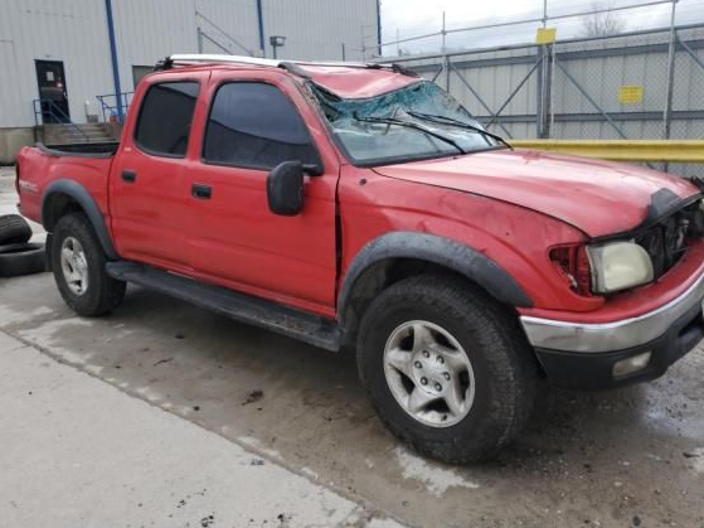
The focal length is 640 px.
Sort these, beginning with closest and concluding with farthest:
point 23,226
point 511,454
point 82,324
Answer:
point 511,454, point 82,324, point 23,226

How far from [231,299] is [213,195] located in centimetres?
63

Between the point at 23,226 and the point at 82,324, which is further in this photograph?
the point at 23,226

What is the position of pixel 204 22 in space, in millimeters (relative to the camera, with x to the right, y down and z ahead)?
(-5699, -9352, 24652)

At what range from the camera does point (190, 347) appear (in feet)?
14.7

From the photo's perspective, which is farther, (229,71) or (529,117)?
(529,117)

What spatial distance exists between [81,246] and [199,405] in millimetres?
2053

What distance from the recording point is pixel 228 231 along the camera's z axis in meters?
3.71

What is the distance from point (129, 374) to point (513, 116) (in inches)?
423

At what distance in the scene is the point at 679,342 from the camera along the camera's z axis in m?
2.69

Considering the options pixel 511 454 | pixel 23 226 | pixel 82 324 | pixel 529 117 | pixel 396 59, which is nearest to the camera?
pixel 511 454

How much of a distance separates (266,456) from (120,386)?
129 centimetres

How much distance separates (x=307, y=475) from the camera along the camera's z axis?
9.50ft

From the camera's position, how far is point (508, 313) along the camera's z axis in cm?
271

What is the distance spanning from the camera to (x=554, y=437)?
10.4 ft

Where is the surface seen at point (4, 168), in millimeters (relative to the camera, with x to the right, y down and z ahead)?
(-10641, -2930, 19496)

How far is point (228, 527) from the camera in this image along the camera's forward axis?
2551 mm

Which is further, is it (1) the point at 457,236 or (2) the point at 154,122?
(2) the point at 154,122

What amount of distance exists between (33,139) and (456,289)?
21.0 metres

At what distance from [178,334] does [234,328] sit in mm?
416

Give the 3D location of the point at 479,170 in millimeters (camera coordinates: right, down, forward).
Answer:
(611, -448, 3086)

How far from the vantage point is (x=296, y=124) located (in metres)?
3.41

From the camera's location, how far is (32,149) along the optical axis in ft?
18.2
